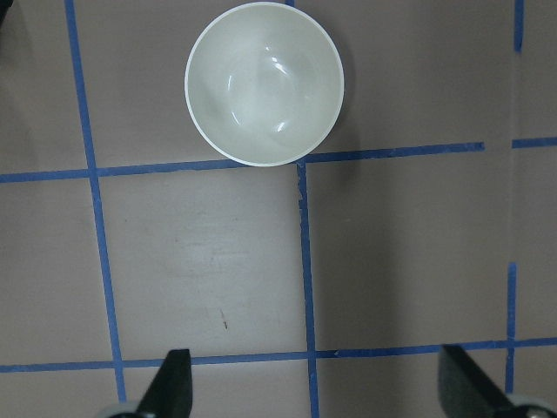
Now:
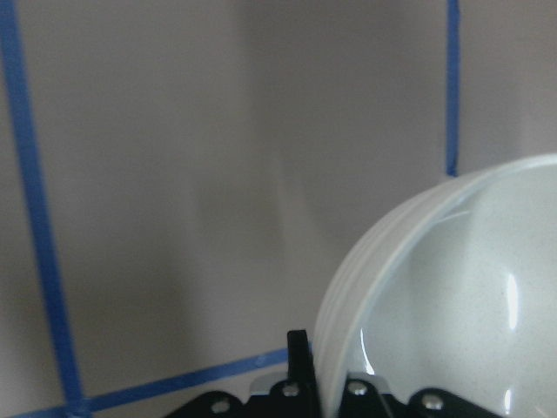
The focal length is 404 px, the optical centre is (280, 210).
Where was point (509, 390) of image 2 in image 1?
out of view
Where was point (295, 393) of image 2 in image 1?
on the gripper
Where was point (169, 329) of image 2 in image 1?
[379, 127]
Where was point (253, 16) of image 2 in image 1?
out of view
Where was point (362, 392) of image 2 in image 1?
on the gripper
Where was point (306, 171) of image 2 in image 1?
[461, 52]
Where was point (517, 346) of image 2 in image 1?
out of view
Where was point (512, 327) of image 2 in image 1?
out of view
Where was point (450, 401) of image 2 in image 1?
on the gripper
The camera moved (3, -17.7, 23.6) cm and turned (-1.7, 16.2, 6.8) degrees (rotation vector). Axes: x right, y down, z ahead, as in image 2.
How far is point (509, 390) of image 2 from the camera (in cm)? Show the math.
In image 1: out of view, so can't triangulate
Depth ≈ 20.3 cm
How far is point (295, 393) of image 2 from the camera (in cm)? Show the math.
In image 1: it moves with the camera, so can't triangulate
Depth ≈ 11.1 cm
